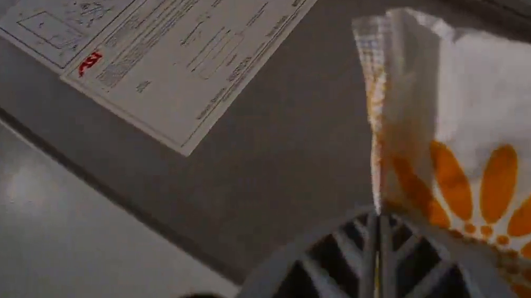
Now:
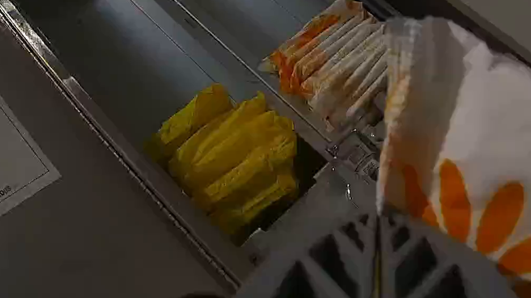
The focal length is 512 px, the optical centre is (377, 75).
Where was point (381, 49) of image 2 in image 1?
out of view
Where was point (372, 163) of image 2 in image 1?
out of view
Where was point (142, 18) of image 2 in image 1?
out of view
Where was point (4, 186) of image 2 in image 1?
out of view
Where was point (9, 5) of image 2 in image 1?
out of view
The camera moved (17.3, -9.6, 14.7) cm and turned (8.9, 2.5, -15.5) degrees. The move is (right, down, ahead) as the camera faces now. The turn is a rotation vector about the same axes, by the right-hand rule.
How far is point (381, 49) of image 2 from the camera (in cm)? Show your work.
Same point in image 1: out of view, so can't triangulate
Estimated depth ~ 41.8 cm
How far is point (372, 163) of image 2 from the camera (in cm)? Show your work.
Same point in image 1: out of view, so can't triangulate
Estimated depth ~ 36.5 cm
